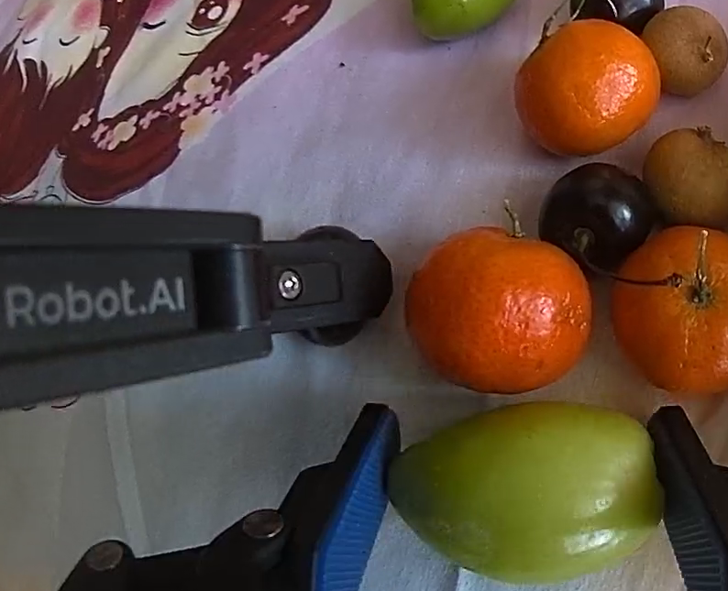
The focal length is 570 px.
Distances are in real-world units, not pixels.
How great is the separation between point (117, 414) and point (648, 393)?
16.7 cm

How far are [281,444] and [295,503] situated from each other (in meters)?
0.062

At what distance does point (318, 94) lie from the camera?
18.0cm

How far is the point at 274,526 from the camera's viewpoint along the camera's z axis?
0.278 feet

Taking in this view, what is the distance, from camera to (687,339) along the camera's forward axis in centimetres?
9.8

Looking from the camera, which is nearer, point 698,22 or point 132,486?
point 698,22

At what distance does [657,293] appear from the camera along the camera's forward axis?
103 millimetres

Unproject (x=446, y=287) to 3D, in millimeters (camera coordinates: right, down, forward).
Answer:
(17, -2, 114)

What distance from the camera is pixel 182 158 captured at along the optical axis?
0.656 feet

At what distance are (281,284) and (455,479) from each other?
0.051 m

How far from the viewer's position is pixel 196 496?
161 millimetres

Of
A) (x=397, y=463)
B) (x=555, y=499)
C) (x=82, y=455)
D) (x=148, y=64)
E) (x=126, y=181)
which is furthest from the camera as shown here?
(x=148, y=64)

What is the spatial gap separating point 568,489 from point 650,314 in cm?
4.1

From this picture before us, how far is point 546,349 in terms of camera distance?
0.107 m

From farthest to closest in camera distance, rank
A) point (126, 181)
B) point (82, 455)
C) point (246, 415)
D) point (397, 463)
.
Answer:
point (126, 181) → point (82, 455) → point (246, 415) → point (397, 463)

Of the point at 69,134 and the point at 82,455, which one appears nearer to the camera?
the point at 82,455

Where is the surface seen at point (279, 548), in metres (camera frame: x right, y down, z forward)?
(-0.015, 0.039, 0.081)

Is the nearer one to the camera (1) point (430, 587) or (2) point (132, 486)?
(1) point (430, 587)

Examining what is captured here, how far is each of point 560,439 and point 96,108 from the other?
252 mm

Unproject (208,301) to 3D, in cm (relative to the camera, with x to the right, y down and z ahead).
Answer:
(-1.9, 0.1, 6.7)

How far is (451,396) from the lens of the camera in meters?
0.137

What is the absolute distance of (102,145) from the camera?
22.8cm

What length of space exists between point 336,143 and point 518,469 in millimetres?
116
